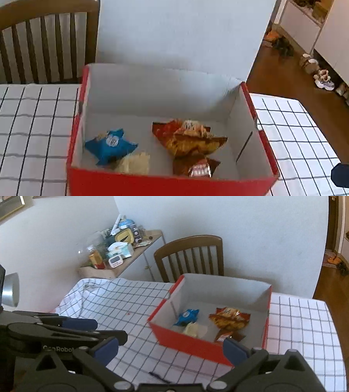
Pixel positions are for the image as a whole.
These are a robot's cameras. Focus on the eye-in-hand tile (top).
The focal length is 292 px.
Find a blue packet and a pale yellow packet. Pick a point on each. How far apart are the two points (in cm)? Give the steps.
Blue packet: at (109, 147), depth ~ 43.8 cm
Pale yellow packet: at (134, 164), depth ~ 42.6 cm
Difference in the image plane ~ 4.5 cm
Depth difference = 43.8 - 42.6 = 1.2 cm
Straight-line distance = sqrt(difference in the image plane**2 + depth difference**2) = sqrt(4.5**2 + 1.2**2) = 4.7 cm
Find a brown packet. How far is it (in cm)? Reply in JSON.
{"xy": [198, 167], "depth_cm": 42.0}
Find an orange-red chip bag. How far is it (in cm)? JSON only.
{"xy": [186, 138], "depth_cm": 44.0}
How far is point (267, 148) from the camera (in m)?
0.39
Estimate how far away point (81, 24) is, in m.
1.01
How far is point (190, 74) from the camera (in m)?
0.49
